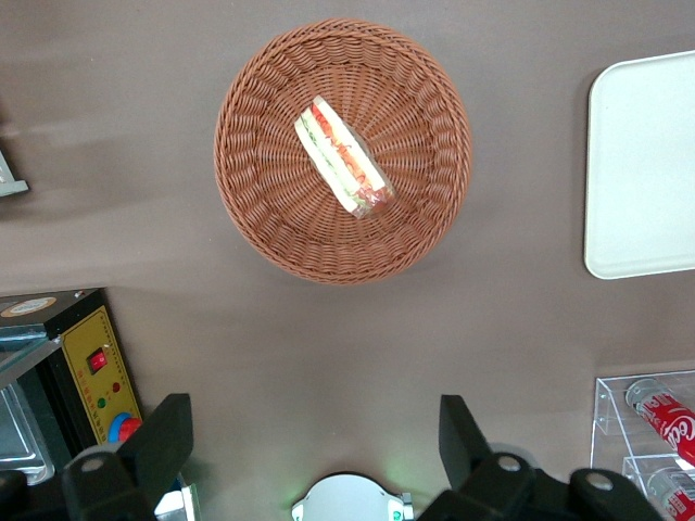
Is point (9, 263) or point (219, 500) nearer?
point (9, 263)

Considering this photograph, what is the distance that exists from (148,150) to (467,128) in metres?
0.39

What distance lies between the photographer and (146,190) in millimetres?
552

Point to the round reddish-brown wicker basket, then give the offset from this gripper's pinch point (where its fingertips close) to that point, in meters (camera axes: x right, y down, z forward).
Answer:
(262, 216), offset (-0.098, -0.115, 0.364)

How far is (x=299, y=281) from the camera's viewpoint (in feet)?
1.92

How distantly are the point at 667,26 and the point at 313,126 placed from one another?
410 mm

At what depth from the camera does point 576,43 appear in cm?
47.8

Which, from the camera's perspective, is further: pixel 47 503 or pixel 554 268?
pixel 554 268

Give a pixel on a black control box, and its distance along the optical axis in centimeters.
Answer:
(92, 368), 55.6 centimeters

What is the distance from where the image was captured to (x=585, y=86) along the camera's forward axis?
491 millimetres

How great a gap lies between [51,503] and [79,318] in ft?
1.73

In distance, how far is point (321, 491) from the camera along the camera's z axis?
666mm

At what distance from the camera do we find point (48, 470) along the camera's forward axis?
1.759 feet

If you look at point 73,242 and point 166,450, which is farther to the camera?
point 73,242

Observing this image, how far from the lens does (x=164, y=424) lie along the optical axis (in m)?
0.13

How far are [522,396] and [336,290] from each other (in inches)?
12.87

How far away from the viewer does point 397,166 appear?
0.51 m

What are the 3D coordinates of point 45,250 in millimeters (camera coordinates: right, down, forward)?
(-428, -23, 586)

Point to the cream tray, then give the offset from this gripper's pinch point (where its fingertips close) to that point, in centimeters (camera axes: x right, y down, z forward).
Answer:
(646,163), offset (37.7, -17.9, 35.2)

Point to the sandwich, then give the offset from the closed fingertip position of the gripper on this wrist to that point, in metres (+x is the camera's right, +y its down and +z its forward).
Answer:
[345, 156], offset (0.007, -0.165, 0.269)

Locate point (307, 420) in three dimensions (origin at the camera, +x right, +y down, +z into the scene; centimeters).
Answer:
(-6.7, 24.3, 66.2)
